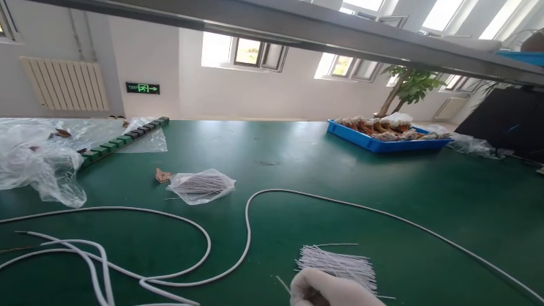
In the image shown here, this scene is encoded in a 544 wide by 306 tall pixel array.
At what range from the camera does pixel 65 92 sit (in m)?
2.253

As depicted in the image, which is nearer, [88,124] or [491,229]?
[491,229]

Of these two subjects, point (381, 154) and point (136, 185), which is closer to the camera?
point (136, 185)

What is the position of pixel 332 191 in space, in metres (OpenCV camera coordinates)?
(0.173, 0.148, 0.680)

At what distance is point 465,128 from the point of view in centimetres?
164.2

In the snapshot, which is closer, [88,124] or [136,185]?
[136,185]

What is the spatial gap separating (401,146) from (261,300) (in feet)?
3.448

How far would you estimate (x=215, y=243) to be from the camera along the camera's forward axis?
1.305ft

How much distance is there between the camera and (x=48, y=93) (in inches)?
87.73

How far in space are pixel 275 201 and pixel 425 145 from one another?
970 mm

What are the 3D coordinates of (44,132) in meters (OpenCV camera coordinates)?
(-0.555, -0.067, 0.510)

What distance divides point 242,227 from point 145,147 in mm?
491

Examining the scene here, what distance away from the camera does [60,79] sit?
7.223 ft

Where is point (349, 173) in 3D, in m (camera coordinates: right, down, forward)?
(0.276, 0.099, 0.855)

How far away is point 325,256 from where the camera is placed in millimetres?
408

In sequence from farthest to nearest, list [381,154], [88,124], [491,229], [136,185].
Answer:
[381,154] > [88,124] > [491,229] > [136,185]

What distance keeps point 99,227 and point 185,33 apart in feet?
8.684

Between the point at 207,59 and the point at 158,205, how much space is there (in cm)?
279.6

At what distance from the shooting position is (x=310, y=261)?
1.291 ft

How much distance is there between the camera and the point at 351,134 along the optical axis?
3.859ft

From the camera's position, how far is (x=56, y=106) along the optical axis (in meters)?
2.330

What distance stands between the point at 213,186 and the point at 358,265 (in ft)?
1.122

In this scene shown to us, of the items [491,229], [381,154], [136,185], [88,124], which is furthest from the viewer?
[381,154]
